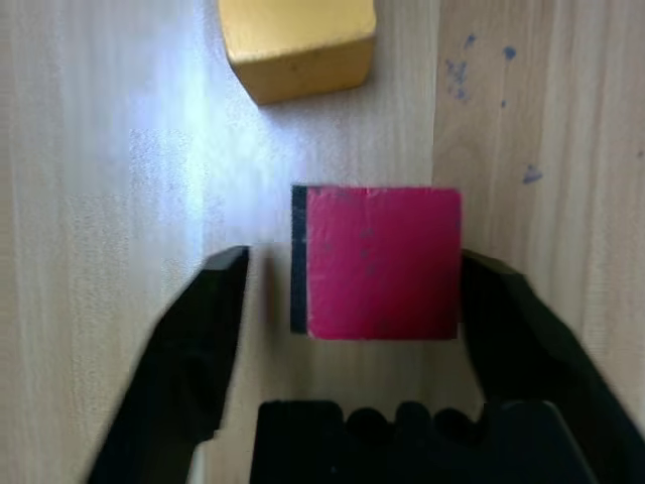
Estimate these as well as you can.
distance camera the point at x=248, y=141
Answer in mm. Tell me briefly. From where the picture was taken, the point at x=248, y=141 is about 142 mm away.
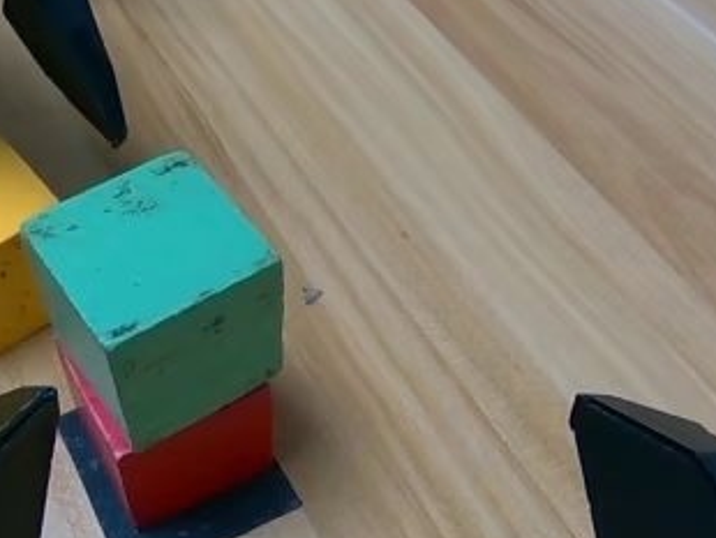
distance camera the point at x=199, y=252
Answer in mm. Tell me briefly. From where the picture was taken, the point at x=199, y=252 is about 186 mm away.
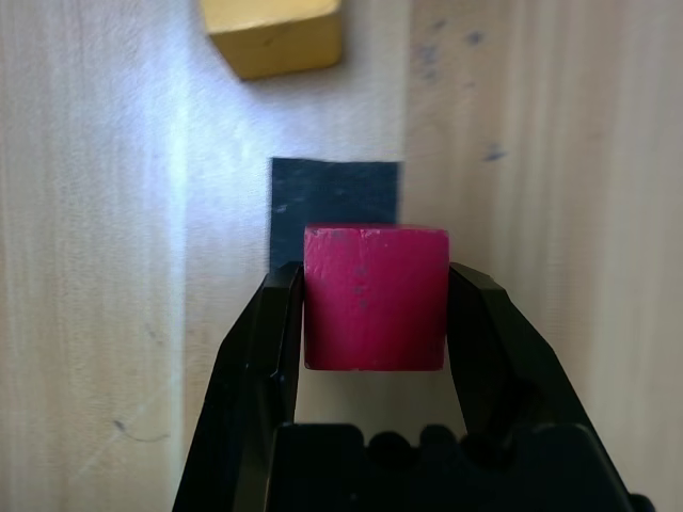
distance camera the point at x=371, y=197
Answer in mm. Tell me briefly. From where the picture was taken, the point at x=371, y=197 is about 161 mm away.
